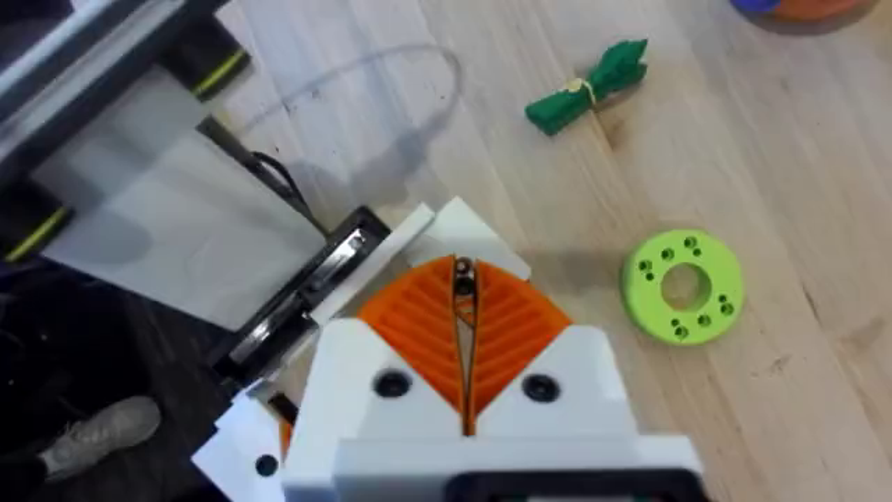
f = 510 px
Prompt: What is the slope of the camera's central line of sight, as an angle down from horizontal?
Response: 88°

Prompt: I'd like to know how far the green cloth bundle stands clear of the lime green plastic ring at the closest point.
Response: 10.9 centimetres

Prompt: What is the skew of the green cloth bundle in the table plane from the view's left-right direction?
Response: 32°

